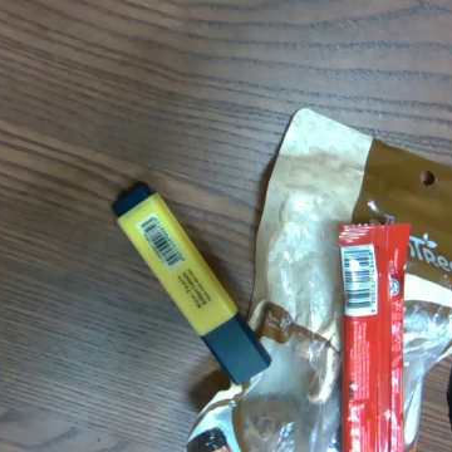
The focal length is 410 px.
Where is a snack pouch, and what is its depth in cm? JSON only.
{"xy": [347, 180], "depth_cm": 20.2}
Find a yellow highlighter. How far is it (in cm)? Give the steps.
Location: (151, 226)
Edges: (127, 192), (255, 375)
Size in the image = sqrt((255 - 127)^2 + (375 - 192)^2) = 223 px
Real size ≈ 11.6 cm
Distance = focal length * real size / size in the image = 410 * 11.6 / 223 = 21.3 cm
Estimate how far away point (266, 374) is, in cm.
22.0
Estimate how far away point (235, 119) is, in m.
0.210
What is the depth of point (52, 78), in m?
0.204
